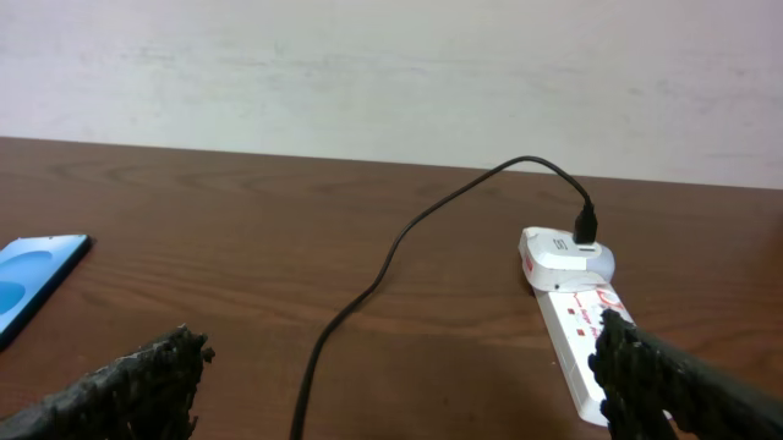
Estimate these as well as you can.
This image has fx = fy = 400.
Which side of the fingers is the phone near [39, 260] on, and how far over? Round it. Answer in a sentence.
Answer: The sideways correction needed to align the end effector with the phone near [39, 260] is 0.33 m left.
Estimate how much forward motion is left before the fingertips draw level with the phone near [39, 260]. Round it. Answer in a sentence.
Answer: Looking down the gripper's axis, the fingertips are behind the phone near [39, 260] by 0.25 m.
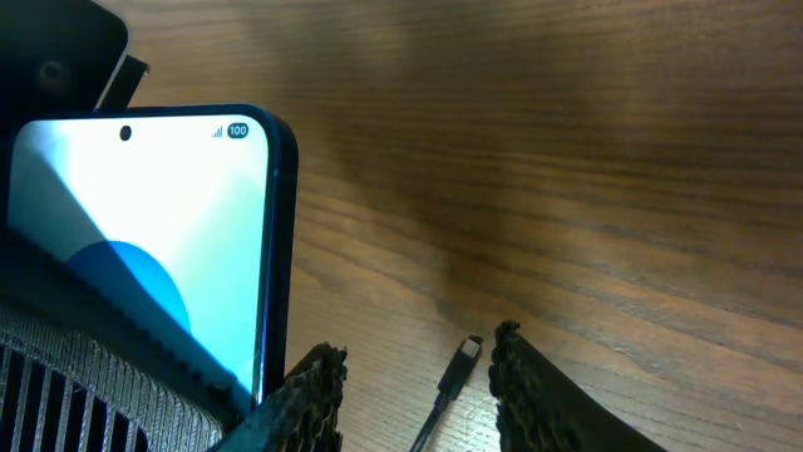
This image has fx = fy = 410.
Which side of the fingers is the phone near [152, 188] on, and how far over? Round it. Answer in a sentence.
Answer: The sideways correction needed to align the end effector with the phone near [152, 188] is 0.05 m left.
